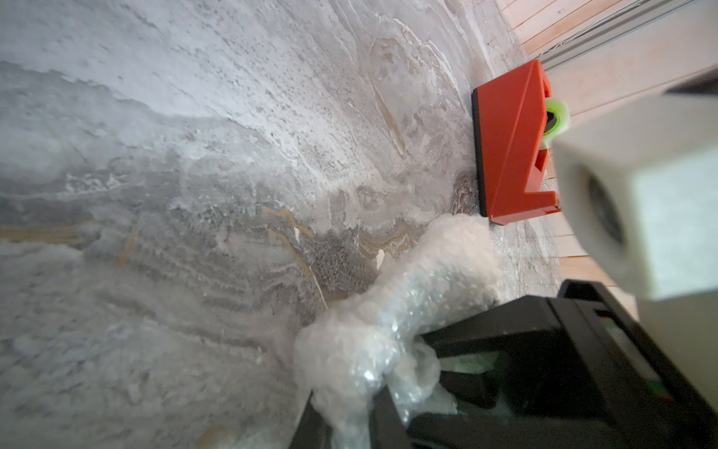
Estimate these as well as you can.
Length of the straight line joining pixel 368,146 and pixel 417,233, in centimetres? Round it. about 7 centimetres
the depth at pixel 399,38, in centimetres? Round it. about 21 centimetres
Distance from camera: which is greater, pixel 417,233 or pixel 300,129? pixel 417,233
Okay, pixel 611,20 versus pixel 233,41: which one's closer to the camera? pixel 233,41
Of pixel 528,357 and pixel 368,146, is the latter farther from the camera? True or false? true
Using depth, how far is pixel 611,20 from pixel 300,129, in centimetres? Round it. about 76 centimetres
